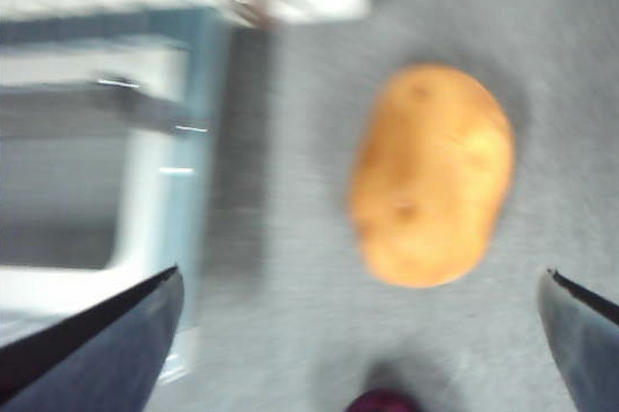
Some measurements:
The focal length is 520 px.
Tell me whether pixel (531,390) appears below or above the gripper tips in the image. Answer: below
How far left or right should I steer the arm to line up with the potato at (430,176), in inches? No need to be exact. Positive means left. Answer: -1
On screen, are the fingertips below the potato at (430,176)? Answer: yes
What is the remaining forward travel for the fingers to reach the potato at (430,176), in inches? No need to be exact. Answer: 3
